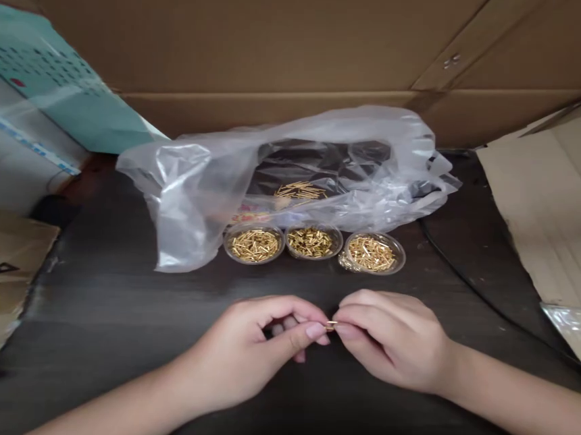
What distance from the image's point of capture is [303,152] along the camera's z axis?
359 mm

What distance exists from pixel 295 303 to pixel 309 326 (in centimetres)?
2.6

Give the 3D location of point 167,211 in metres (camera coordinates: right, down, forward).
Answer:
(-0.075, -0.005, 0.128)

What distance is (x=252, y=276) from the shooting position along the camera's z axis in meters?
0.274

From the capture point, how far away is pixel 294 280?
0.912 ft

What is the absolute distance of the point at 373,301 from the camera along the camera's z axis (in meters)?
0.182

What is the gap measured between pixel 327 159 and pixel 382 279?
0.255m

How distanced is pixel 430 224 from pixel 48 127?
60.2cm

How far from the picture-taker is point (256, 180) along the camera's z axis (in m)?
0.341

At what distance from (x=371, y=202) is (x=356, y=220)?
1.56 inches

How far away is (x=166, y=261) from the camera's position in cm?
13.8

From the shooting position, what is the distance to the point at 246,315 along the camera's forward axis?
181mm

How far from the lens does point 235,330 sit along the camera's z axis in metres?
0.172

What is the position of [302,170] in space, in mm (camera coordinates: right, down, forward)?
(19, -104, 358)

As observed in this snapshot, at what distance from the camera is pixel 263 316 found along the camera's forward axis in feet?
0.597

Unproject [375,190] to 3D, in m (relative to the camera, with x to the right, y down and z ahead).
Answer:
(0.122, -0.052, 0.323)
